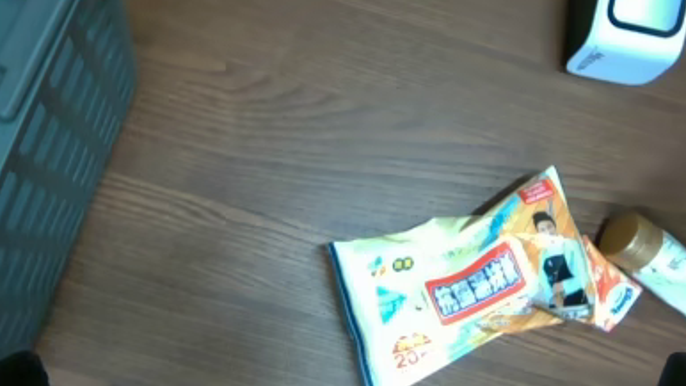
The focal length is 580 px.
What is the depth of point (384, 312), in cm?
46.6
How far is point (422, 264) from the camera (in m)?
0.481
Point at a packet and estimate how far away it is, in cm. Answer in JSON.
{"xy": [452, 283], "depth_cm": 47.5}
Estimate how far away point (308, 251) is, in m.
0.498
